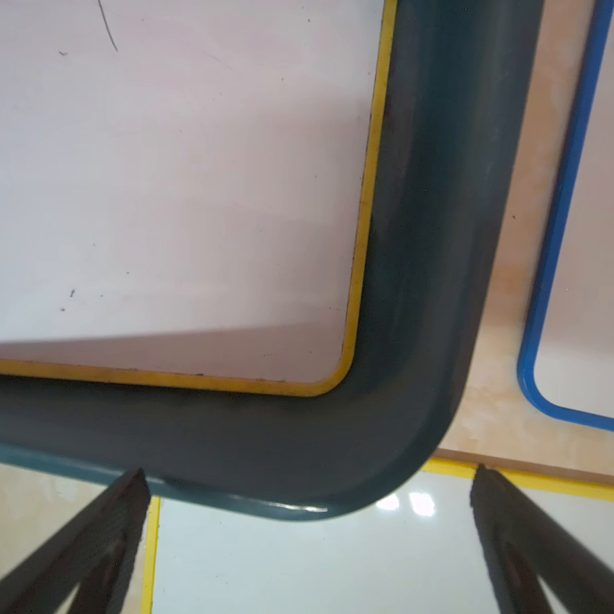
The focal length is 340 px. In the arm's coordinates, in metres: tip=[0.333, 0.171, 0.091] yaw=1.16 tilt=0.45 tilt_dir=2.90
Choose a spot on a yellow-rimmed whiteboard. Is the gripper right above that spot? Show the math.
Yellow-rimmed whiteboard: pixel (94, 203)
Going straight down, the gripper lands at: (316, 408)
Offset right in the picture ~ -0.108 m
Offset up in the picture ~ 0.093 m
Picture right, in the arm's axes = (cos(yaw), sin(yaw)) = (cos(1.16), sin(1.16)) = (0.399, 0.917)
Picture up, in the arm's axes = (-sin(yaw), cos(yaw)) = (-0.917, 0.399)
Move = offset right * picture right + offset up * picture up = -0.108 * (0.399, 0.917) + 0.093 * (-0.917, 0.399) = (-0.128, -0.062) m
Target = tip + move = (0.333, 0.171) + (-0.128, -0.062) = (0.205, 0.109) m
Length of the move = sqrt((-0.128)**2 + (-0.062)**2) = 0.142 m
Lined up (within 0.02 m)? 0.142 >= 0.02, so no
